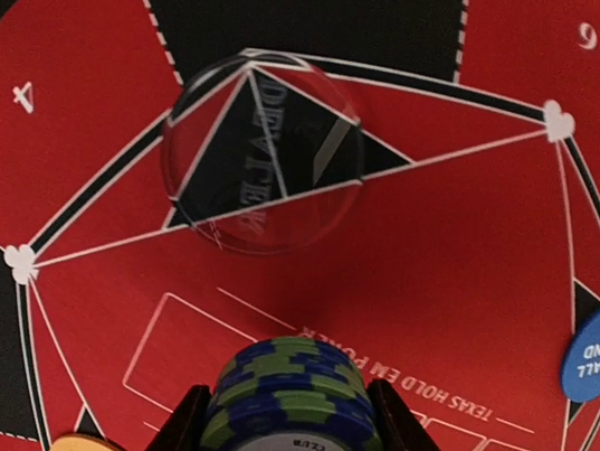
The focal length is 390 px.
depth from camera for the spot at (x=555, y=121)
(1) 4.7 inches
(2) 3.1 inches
(1)
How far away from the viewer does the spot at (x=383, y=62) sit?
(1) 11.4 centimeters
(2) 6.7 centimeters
(1)
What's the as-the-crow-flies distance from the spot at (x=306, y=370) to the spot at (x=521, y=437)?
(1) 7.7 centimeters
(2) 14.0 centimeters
(2)
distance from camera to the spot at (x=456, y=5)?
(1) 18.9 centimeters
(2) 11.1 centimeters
(2)
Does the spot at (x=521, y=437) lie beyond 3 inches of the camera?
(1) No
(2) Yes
(2)
